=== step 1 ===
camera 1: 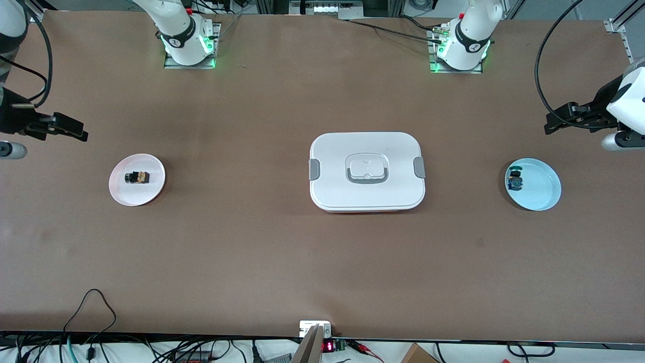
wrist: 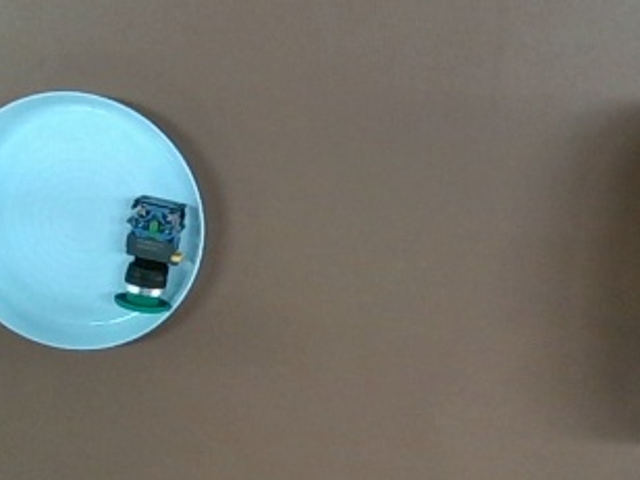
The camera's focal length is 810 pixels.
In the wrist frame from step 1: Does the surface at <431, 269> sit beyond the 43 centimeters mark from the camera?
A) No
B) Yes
B
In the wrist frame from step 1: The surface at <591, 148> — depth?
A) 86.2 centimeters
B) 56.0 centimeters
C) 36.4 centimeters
B
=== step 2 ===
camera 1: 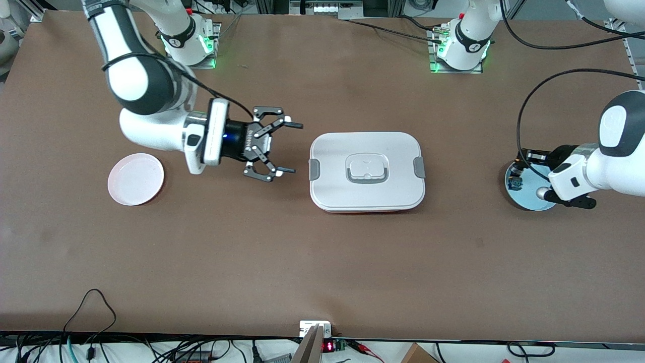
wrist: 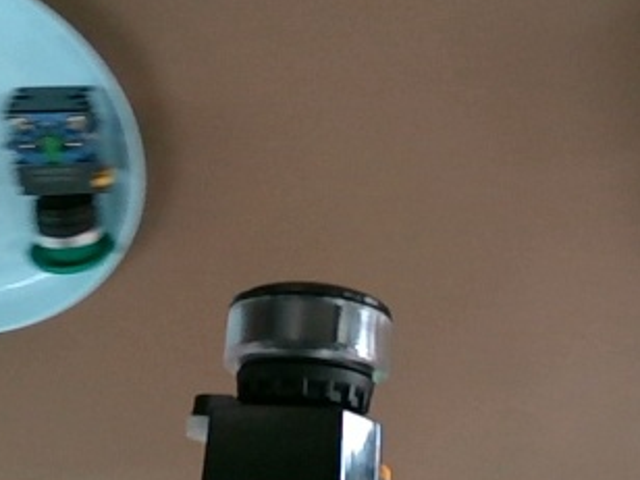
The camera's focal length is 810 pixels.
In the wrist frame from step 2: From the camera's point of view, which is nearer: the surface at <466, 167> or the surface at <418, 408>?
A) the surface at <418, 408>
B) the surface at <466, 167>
B
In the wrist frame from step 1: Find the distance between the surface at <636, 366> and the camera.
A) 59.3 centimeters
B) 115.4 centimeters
A
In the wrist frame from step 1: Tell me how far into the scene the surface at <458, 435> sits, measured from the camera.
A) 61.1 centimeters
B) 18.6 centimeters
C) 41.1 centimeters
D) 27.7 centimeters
A
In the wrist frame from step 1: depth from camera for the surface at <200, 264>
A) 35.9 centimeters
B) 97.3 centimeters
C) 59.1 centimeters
C
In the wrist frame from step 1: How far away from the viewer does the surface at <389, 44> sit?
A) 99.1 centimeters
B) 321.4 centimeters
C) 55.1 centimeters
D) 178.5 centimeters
C
